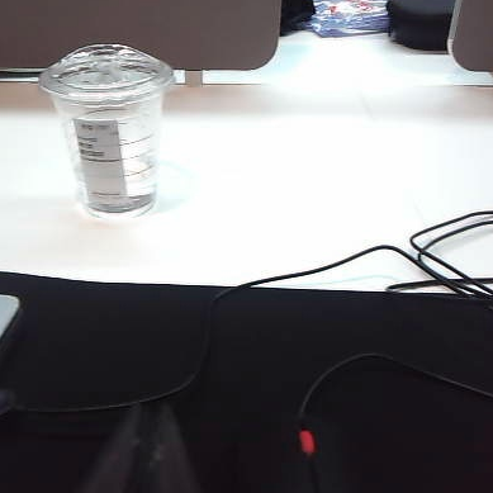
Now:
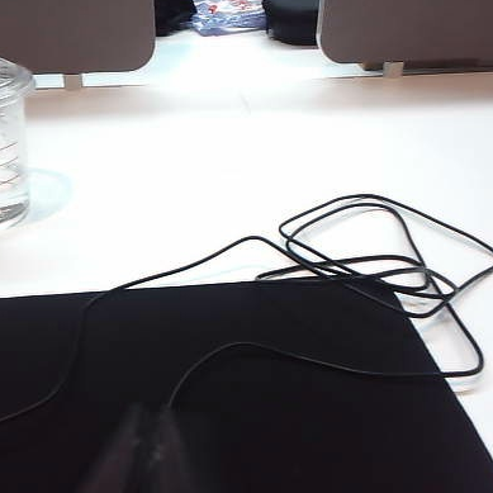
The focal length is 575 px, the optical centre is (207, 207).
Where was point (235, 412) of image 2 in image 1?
[370, 424]
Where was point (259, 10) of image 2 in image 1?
[381, 13]
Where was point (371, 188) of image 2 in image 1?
out of view
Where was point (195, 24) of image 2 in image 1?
[313, 25]
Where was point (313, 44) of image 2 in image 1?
[440, 50]
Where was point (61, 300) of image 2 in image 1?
[190, 292]
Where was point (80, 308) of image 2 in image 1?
[209, 301]
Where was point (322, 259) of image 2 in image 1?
[459, 276]
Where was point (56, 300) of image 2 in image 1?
[185, 291]
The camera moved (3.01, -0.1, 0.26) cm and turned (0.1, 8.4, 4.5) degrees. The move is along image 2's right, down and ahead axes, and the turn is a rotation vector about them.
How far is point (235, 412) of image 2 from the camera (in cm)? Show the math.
Match in image 1: (370, 424)
Lens distortion: small
Corrected for the turn = (370, 424) rotated by (-0.1, -8.4, -4.5) degrees = (298, 408)
Parallax in x = 298 - 235 = 63 px
Pixels from centre = 298 - 207 = 91 px
Depth = (focal length * move right - pixels from centre * move ahead) / parallax = (575 * 3.01 - 91 * 0.26) / 63 = (1730.75 - 23.66) / 63 = 1707.09 / 63 = 27.1 cm
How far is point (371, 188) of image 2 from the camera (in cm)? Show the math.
Match in image 1: out of view, so can't triangulate
Depth ≈ 48.4 cm
